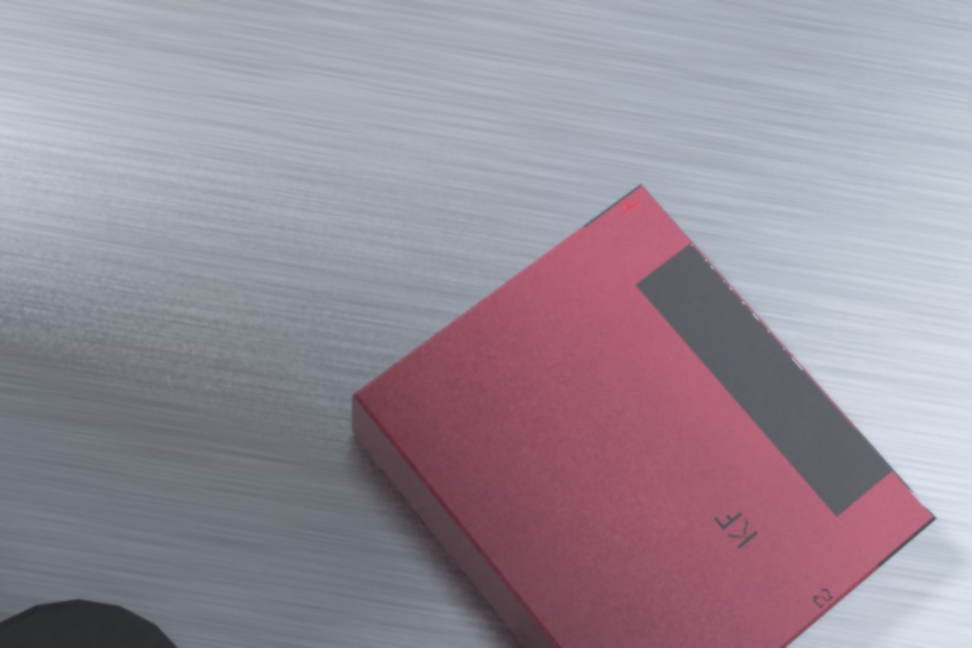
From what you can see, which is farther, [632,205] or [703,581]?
[632,205]

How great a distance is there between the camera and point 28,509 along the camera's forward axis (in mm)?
340

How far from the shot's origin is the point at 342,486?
347 millimetres

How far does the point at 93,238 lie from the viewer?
361 millimetres

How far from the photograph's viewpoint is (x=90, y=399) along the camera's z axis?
34.9 centimetres

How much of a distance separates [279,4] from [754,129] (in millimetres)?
110

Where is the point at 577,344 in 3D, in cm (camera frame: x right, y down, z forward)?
(1.8, 0.4, 33.2)

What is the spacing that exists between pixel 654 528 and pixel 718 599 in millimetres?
18

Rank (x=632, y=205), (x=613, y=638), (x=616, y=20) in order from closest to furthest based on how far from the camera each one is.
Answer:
(x=613, y=638) < (x=632, y=205) < (x=616, y=20)

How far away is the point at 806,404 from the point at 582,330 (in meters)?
0.05

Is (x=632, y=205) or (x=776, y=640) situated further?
(x=632, y=205)

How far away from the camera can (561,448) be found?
1.067 ft

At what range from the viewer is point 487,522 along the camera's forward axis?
31.9 centimetres

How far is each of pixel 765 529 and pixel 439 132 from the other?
0.377 ft

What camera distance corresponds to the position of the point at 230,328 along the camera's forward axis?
356 millimetres

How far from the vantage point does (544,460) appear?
0.32 m

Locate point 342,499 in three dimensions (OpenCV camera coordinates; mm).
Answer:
(-29, 36, 346)

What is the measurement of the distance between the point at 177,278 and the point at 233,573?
0.210 feet

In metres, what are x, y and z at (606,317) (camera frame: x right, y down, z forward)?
(0.024, -0.001, 0.335)

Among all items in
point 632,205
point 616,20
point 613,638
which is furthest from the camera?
point 616,20

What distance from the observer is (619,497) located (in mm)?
323

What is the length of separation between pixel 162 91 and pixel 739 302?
0.13 metres
